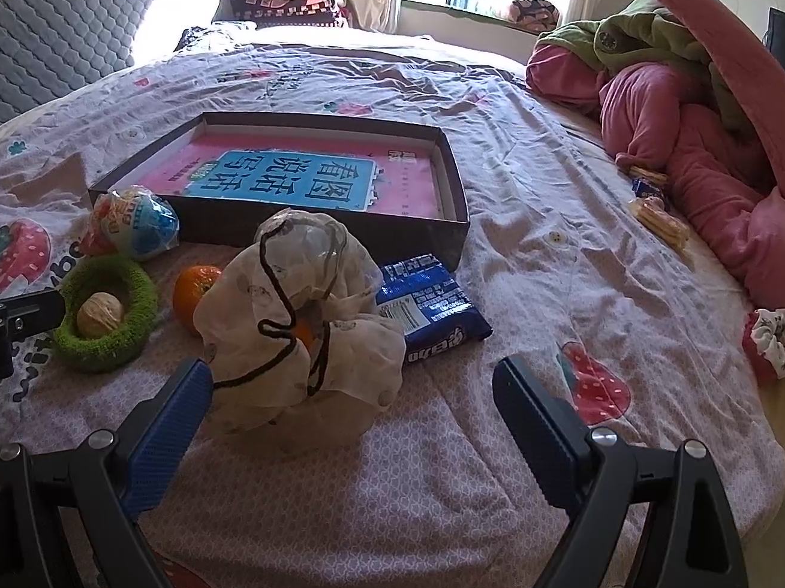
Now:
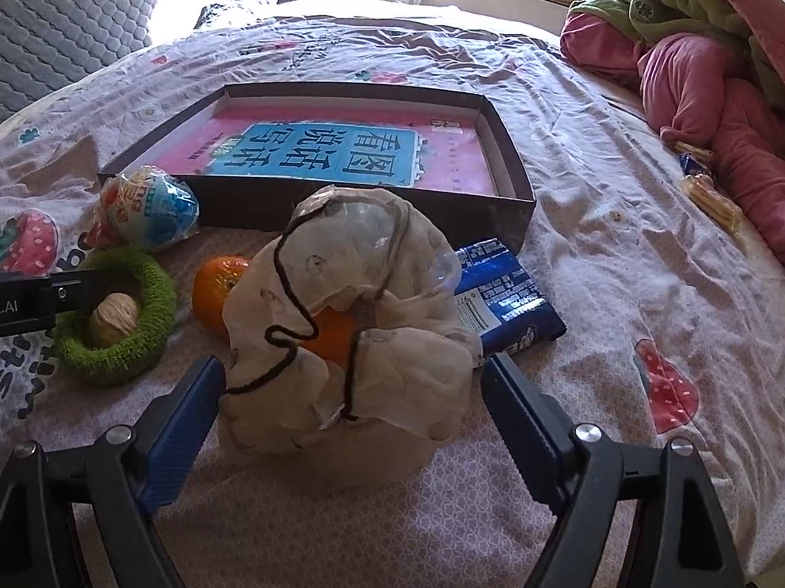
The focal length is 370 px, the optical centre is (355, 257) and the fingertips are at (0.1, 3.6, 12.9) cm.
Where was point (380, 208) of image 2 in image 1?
[321, 229]
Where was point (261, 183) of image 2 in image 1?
[233, 205]
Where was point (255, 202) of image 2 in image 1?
[227, 221]
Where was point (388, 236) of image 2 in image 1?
[326, 251]
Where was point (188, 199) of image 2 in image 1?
[170, 216]
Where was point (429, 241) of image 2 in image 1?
[356, 254]
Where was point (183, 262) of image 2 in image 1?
[165, 270]
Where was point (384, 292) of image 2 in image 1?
[329, 293]
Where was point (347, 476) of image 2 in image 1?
[302, 443]
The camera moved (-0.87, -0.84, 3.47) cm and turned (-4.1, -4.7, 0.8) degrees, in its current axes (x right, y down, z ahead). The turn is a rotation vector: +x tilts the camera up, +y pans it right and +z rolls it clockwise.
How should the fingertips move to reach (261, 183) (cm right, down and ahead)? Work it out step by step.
In image 1: (233, 205)
Lens distortion: small
With the camera's turn undone = (233, 205) rotated by (4.1, 4.7, -0.8) degrees = (264, 181)
Parallax in x = 264 − 261 = 3 px, too small to triangulate
Estimated depth ≈ 20.3 cm
Right of the camera ≈ -5.3 cm
Down from the camera ≈ -4.2 cm
From the fingertips = (right, down, depth) − fingertips = (-5.3, -4.2, 20.3) − (0.1, 3.6, 12.9) = (-5.4, -7.8, 7.4) cm
Is that point where the fingertips would close? no
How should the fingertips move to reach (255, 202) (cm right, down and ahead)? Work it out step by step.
In image 1: (227, 221)
Lens distortion: small
With the camera's turn undone = (227, 221) rotated by (4.1, 4.7, -0.8) degrees = (258, 197)
Parallax in y = 197 − 202 = -5 px, too small to triangulate
Estimated depth ≈ 21.1 cm
Right of the camera ≈ -5.9 cm
Down from the camera ≈ -3.3 cm
From the fingertips = (right, down, depth) − fingertips = (-5.9, -3.3, 21.1) − (0.1, 3.6, 12.9) = (-6.0, -6.9, 8.2) cm
Is that point where the fingertips would close? no
